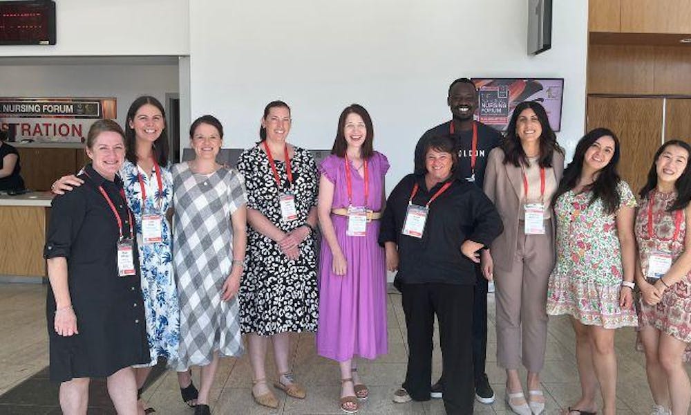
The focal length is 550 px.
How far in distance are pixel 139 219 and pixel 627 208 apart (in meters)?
2.24

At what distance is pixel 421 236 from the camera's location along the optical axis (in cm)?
277

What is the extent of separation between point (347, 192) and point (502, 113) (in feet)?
10.2

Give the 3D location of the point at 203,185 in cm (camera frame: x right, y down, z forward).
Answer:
(-70, -11, 274)

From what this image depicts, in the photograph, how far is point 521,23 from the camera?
217 inches

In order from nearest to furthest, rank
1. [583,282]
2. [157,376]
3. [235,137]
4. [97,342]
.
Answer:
1. [97,342]
2. [583,282]
3. [157,376]
4. [235,137]

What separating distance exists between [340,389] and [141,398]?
3.76 ft

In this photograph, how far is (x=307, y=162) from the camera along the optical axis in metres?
3.11

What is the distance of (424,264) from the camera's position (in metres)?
2.78

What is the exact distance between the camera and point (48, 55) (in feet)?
20.5

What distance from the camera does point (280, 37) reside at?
5605mm

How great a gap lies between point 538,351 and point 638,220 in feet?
2.78

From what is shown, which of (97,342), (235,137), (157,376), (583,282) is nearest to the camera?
(97,342)

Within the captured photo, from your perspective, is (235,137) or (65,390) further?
(235,137)

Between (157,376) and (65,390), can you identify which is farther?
(157,376)

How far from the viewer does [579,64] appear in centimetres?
551

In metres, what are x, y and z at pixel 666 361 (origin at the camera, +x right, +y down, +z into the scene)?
(1.49, 0.71, 2.57)

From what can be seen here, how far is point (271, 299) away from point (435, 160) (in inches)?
45.0

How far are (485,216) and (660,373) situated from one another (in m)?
1.15

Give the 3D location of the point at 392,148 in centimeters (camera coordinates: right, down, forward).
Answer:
(48, -60, 568)

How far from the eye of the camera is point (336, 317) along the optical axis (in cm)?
307

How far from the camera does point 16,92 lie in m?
9.88

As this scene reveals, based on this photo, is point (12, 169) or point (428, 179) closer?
point (428, 179)
